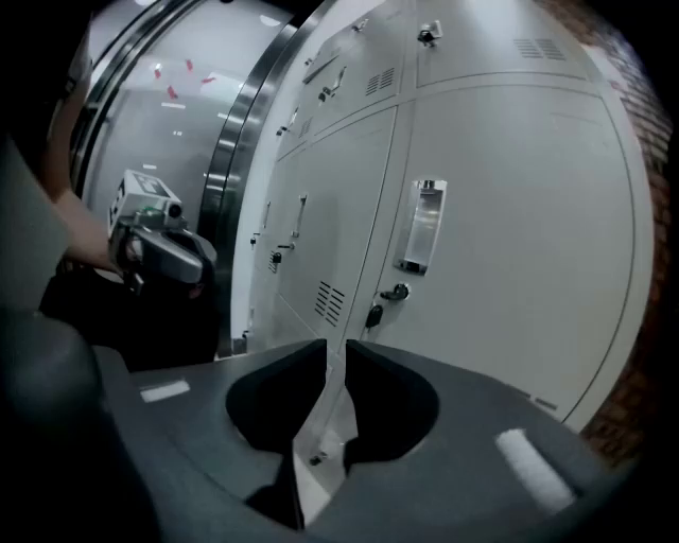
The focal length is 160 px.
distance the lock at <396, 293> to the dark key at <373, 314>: 4.2 cm
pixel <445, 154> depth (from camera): 15.1 cm
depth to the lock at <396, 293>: 19.3 cm
